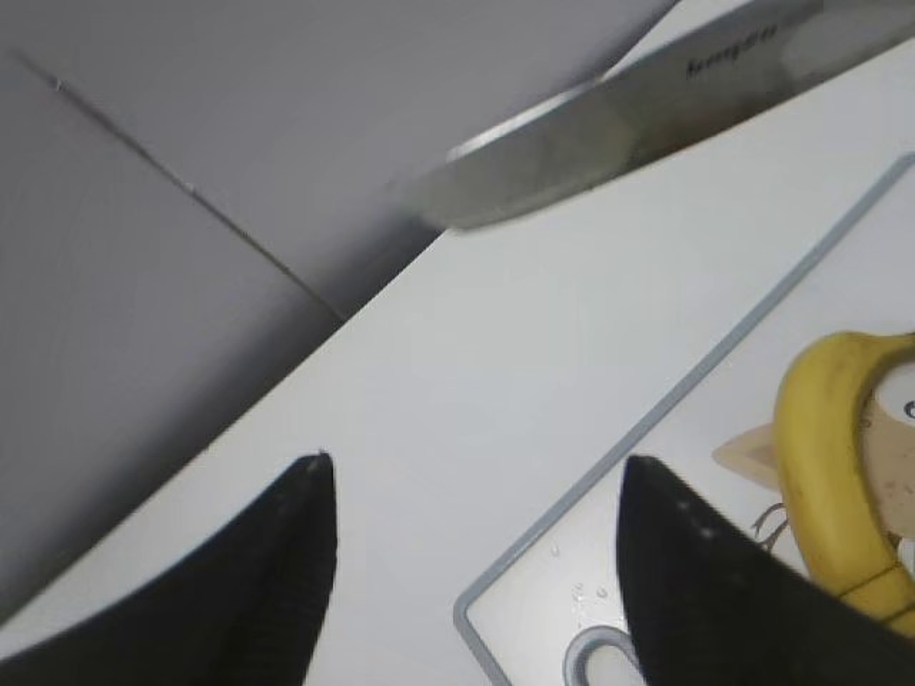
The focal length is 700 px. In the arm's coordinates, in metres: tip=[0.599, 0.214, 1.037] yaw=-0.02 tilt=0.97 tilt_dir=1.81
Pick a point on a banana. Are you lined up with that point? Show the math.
Banana: pixel (827, 385)
Spot straight below the gripper: (661, 677)
Error right in the image ≈ 0.096 m
Error up in the image ≈ 0.116 m
Image right, in the arm's axes = (cos(yaw), sin(yaw)) = (cos(-0.02), sin(-0.02)) = (1.000, -0.020)
Image up, in the arm's axes = (-sin(yaw), cos(yaw)) = (0.020, 1.000)
Move = error right * image right + error up * image up = 0.096 * (1.000, -0.020) + 0.116 * (0.020, 1.000) = (0.098, 0.114) m
New position = tip + move = (0.599, 0.214) + (0.098, 0.114) = (0.697, 0.328) m
Distance to move = sqrt(0.098^2 + 0.114^2) = 0.150 m
Lined up (within 0.02 m)? 0.150 >= 0.02, so no
